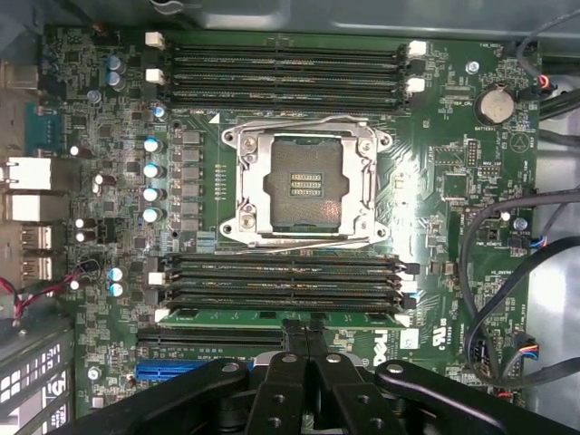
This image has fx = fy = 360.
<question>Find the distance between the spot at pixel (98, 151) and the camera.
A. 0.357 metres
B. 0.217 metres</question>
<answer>B</answer>
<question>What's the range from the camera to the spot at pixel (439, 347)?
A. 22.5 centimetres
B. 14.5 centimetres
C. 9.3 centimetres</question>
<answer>A</answer>
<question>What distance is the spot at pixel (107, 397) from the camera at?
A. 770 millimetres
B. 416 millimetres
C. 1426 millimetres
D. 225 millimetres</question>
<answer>D</answer>
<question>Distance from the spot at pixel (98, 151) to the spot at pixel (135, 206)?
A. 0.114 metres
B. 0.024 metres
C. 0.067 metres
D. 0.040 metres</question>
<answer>D</answer>
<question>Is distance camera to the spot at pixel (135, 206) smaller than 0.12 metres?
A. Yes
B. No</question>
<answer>B</answer>
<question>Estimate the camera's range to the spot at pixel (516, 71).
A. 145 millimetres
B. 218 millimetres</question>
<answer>B</answer>
